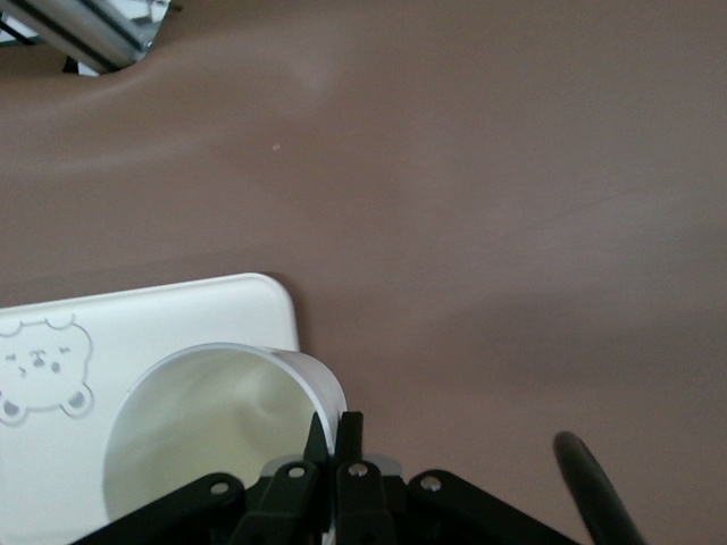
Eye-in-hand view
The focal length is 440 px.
(1) More than 50 cm between the camera and the point at <526, 217>? (yes/no)
Solution: no
(2) Can you tell how far the point at <553, 375> is from the camera? Measure in centimetres.
Solution: 34.5 cm
(3) Which would the camera see as farther away: the point at <465, 501> or the point at <125, 355>?
Solution: the point at <125, 355>
(4) What's the depth to the point at <441, 404>? Measure in centimetres.
Solution: 35.3 cm
(5) Based on this photo, what's the distance between the point at <441, 404> and the point at <526, 217>? Measure in centimetres.
Solution: 16.4 cm
(6) what is distance of the point at <80, 308> to the camera
Measure in centimetres.
Solution: 38.0 cm
(7) Looking at this photo, what's the depth of the point at <64, 293>? Measure in centimetres.
Solution: 38.5 cm
(8) What distance separates the point at <64, 293> from the point at <80, 308>? Measure in centimetres.
Solution: 2.2 cm
